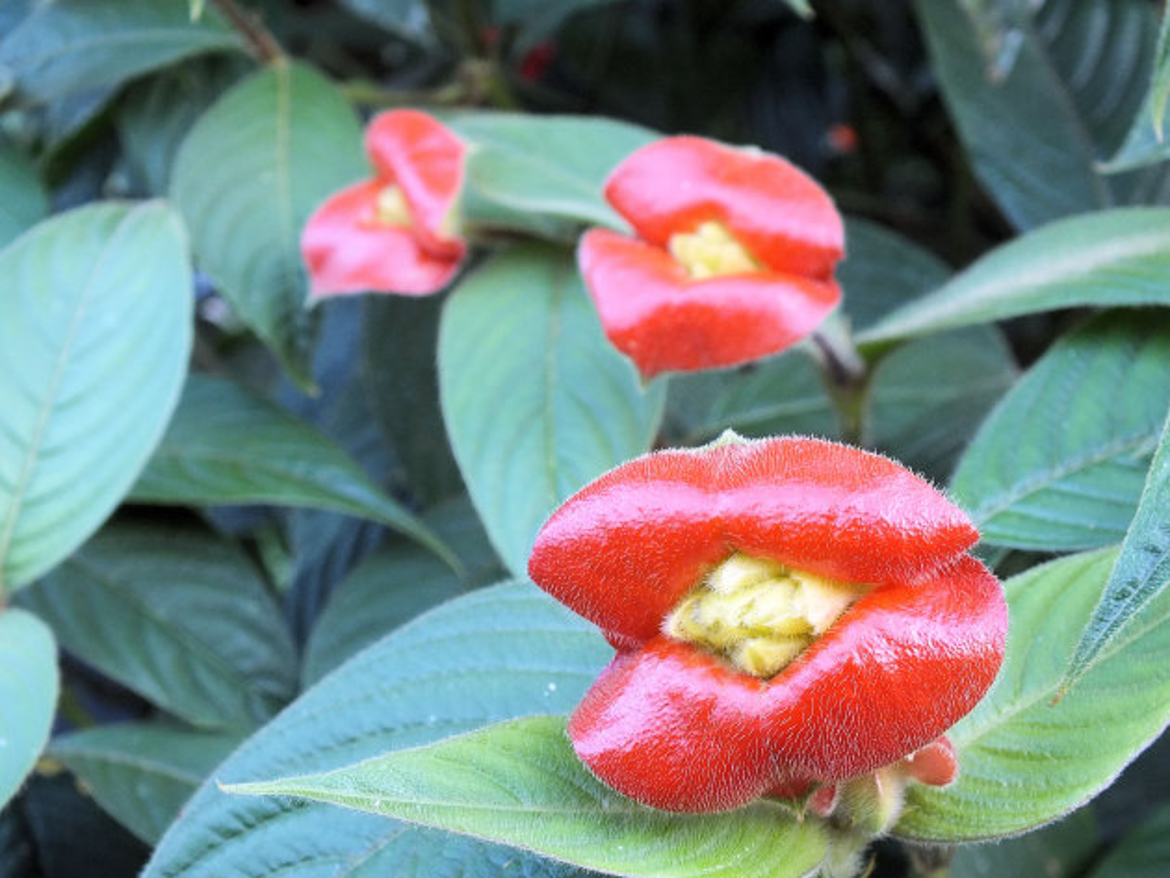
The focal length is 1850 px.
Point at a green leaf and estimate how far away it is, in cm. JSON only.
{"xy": [535, 394], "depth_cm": 37.2}
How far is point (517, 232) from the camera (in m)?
0.406
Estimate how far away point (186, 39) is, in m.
0.477
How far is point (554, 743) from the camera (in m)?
0.264
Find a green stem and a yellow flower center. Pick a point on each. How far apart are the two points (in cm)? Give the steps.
Green stem: at (844, 377), depth ≈ 37.1 cm
Yellow flower center: at (760, 613), depth ≈ 24.5 cm
Offset in the image plane ≈ 4.6 cm
Depth offset = 37.1 - 24.5 = 12.6 cm
Distance = sqrt(offset in the image plane^2 + depth offset^2) = sqrt(4.6^2 + 12.6^2) = 13.4 cm
